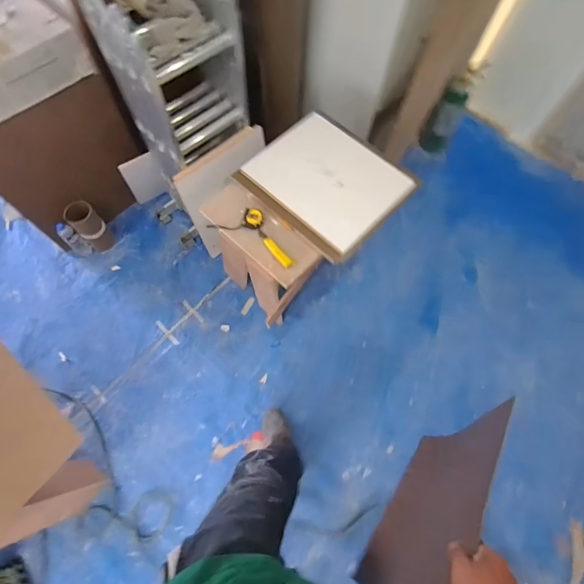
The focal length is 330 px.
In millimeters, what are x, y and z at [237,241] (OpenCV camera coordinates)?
(-192, -180, 1182)

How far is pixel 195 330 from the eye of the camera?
1524 millimetres

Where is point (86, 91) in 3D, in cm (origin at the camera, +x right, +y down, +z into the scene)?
(-79.2, -77.3, 128.2)

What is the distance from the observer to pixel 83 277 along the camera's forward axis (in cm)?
162.2

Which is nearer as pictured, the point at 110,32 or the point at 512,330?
the point at 110,32

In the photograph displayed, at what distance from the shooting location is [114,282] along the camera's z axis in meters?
1.62

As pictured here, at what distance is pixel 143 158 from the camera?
5.042 feet

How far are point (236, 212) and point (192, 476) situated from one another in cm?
103.4

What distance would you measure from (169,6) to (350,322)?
4.335ft

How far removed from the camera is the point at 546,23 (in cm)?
166.4

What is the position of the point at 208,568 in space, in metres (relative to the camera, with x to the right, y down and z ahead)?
(-0.126, 0.419, 0.503)

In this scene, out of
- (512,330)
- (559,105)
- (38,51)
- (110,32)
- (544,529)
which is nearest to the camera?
(110,32)

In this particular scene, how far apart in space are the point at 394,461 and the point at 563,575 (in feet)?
2.35

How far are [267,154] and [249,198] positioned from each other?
191 millimetres

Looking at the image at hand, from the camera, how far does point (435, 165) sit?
2.00 meters

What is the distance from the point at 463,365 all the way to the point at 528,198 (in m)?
1.05

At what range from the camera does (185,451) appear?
1.34 metres

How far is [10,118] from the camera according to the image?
1156 mm

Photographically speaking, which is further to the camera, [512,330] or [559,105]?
[559,105]

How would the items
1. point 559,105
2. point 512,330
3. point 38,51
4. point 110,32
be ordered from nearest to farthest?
point 110,32 → point 38,51 → point 512,330 → point 559,105

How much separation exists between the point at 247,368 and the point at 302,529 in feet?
2.09

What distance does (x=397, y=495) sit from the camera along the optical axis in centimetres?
95.4

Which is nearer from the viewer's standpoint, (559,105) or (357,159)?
(357,159)
